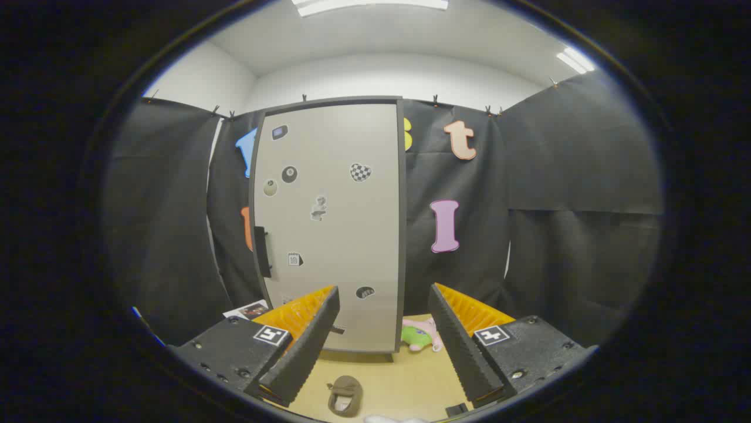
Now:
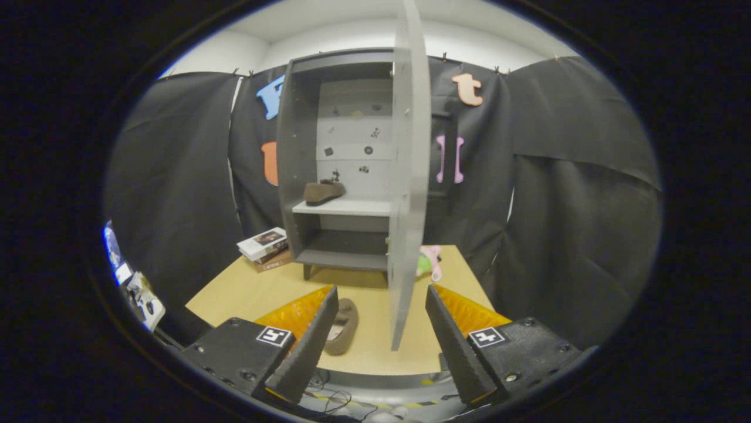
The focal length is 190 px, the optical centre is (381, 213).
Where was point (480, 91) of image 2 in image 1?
[473, 141]
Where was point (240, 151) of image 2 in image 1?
[219, 209]
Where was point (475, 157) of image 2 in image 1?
[470, 219]
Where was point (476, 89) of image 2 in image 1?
[469, 139]
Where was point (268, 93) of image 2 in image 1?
[247, 144]
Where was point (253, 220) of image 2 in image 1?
[238, 286]
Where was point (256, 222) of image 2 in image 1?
[240, 288]
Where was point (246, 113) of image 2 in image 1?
[225, 165]
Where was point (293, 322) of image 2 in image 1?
on the gripper
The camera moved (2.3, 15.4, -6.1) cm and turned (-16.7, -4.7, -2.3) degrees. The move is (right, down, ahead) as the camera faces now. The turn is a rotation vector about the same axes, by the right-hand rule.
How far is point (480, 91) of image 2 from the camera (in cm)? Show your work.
Same point in image 1: (473, 141)
Lens distortion: too large to triangulate
Depth ≈ 78.1 cm
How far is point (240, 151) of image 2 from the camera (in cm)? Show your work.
Same point in image 1: (219, 209)
Lens distortion: too large to triangulate
Depth ≈ 90.2 cm
